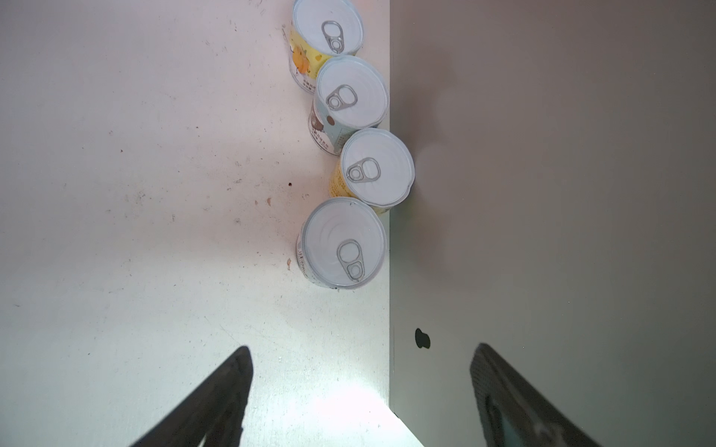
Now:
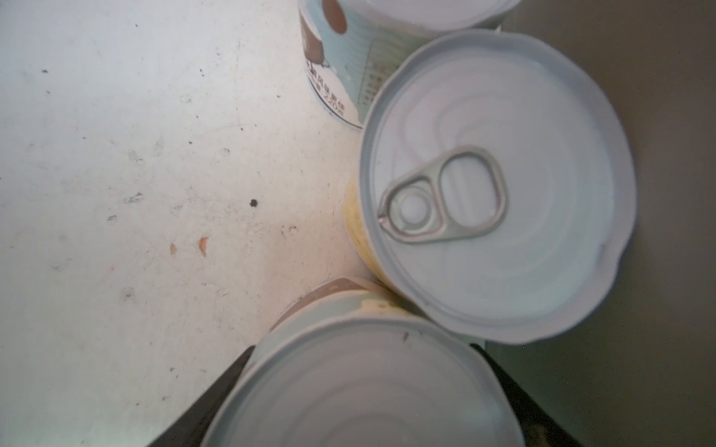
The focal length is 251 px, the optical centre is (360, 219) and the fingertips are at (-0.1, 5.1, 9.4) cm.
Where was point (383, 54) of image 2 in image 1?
[345, 132]
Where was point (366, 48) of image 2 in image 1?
[339, 130]
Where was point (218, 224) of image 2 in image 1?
[275, 193]
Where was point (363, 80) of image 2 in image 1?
[337, 138]
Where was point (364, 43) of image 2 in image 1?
[339, 129]
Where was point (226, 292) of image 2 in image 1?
[280, 221]
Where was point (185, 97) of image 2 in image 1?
[258, 140]
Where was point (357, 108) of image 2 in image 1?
[333, 147]
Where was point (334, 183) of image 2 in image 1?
[323, 176]
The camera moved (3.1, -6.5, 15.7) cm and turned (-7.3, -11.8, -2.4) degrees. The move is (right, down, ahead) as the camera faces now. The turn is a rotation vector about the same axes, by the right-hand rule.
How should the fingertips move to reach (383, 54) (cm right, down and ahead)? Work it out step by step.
In image 1: (345, 132)
Lens distortion: small, but non-square pixels can throw off triangulation
Depth by eye: about 7.5 cm
Right of the camera: about 0.7 cm
Down from the camera: about -4.6 cm
From the fingertips = (right, down, depth) - fingertips = (0.7, -4.6, 7.5) - (-0.1, 5.1, 9.4) = (0.8, -9.7, -1.9) cm
Between the fingers? no
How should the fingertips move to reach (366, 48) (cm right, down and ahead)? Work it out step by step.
In image 1: (339, 130)
Lens distortion: small, but non-square pixels can throw off triangulation
Depth by eye: about 7.6 cm
Right of the camera: about 0.2 cm
Down from the camera: about -4.8 cm
From the fingertips = (right, down, depth) - fingertips = (0.2, -4.8, 7.6) - (-0.1, 5.1, 9.4) = (0.3, -9.9, -1.8) cm
Between the fingers? no
